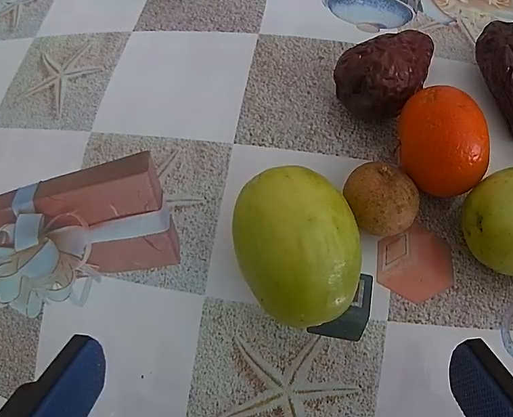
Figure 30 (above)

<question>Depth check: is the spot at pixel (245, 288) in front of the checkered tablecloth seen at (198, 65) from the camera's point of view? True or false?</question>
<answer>true</answer>
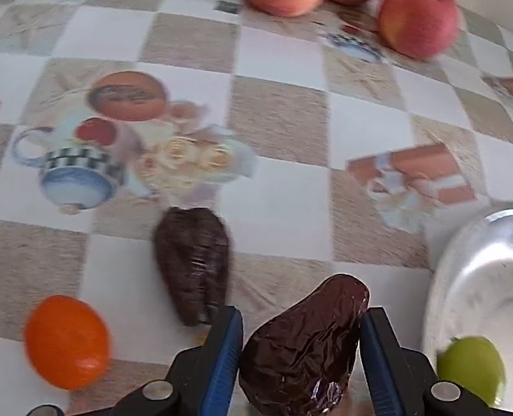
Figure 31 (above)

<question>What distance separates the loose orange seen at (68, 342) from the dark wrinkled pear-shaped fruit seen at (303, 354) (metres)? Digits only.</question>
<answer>0.092</answer>
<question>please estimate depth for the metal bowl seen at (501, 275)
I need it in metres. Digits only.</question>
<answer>0.235</answer>
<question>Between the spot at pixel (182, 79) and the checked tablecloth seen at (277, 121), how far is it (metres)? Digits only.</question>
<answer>0.070</answer>
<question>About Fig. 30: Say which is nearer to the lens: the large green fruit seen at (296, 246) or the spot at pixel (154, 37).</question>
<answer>large green fruit seen at (296, 246)</answer>
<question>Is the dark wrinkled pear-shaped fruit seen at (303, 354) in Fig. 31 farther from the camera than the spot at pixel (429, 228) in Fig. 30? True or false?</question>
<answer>false</answer>
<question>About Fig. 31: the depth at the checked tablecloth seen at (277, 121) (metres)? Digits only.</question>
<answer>0.247</answer>
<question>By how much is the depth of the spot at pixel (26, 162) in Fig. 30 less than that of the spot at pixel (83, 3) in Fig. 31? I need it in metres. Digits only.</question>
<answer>0.091</answer>
